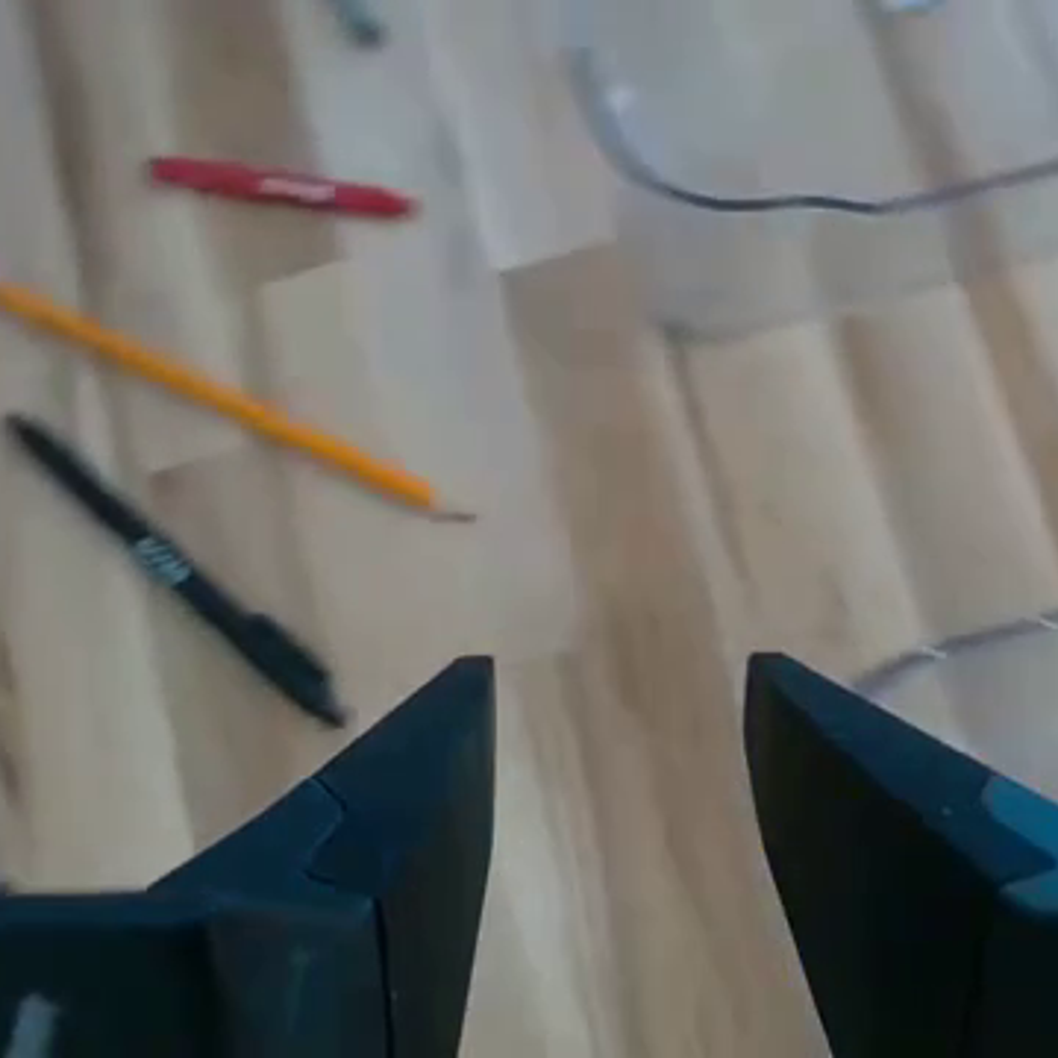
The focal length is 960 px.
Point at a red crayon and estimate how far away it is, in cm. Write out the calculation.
Pixel: (283, 192)
Opposite edges: (150, 167), (414, 208)
Size in pixels = √((414 - 150)² + (208 - 167)²) = 267 px
Physical size ≈ 9.0 cm
Depth = focal length · physical size / size in pixels = 960 · 9.0 / 267 = 32.4 cm
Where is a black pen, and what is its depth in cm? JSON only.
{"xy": [171, 568], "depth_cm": 29.3}
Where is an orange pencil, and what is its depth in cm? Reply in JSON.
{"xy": [186, 374], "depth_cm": 30.1}
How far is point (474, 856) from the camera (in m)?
0.09
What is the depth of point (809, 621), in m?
0.28
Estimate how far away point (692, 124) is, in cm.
30.4
